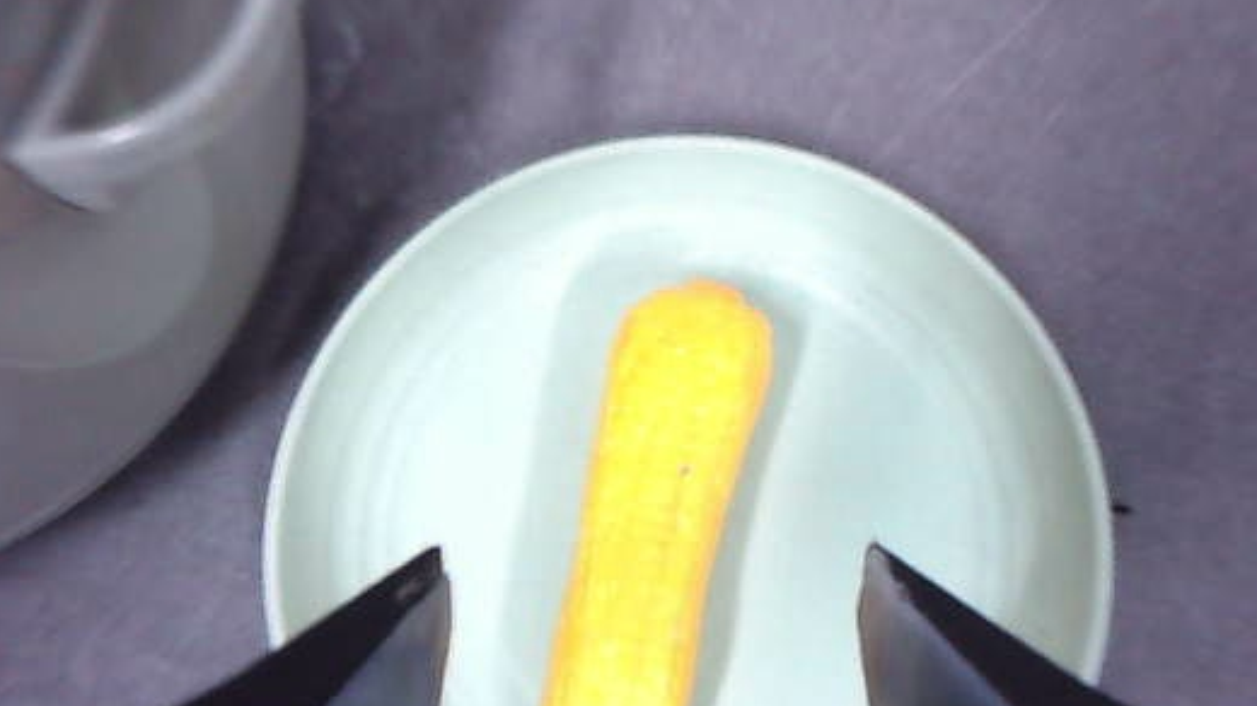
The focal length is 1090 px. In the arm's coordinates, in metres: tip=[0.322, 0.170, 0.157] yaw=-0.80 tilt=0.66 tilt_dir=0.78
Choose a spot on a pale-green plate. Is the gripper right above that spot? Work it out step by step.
Pale-green plate: at (956, 395)
Where the gripper would land: (655, 626)
Error right in the image ≈ 0.075 m
Error up in the image ≈ 0.061 m
Image right, in the arm's axes = (cos(yaw), sin(yaw)) = (cos(-0.80), sin(-0.80)) = (0.697, -0.717)
Image up, in the arm's axes = (-sin(yaw), cos(yaw)) = (0.717, 0.697)
Move = error right × image right + error up × image up = 0.075 × (0.697, -0.717) + 0.061 × (0.717, 0.697) = (0.096, -0.011) m
New position = tip + move = (0.322, 0.170) + (0.096, -0.011) = (0.418, 0.159) m
Length of the move = √(0.096² + (-0.011)²) = 0.097 m
Lined up (within 0.02 m)? 0.097 ≥ 0.02, so no
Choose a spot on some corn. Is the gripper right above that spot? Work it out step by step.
Corn: at (653, 550)
Where the gripper would land: (655, 626)
Error right in the image ≈ -0.001 m
Error up in the image ≈ 0.016 m
Image right, in the arm's axes = (cos(yaw), sin(yaw)) = (cos(-0.80), sin(-0.80)) = (0.697, -0.717)
Image up, in the arm's axes = (-sin(yaw), cos(yaw)) = (0.717, 0.697)
Move = error right × image right + error up × image up = -0.001 × (0.697, -0.717) + 0.016 × (0.717, 0.697) = (0.011, 0.012) m
New position = tip + move = (0.322, 0.170) + (0.011, 0.012) = (0.333, 0.182) m
Length of the move = √(0.011² + 0.012²) = 0.016 m
Lined up (within 0.02 m)? 0.016 < 0.02, so yes
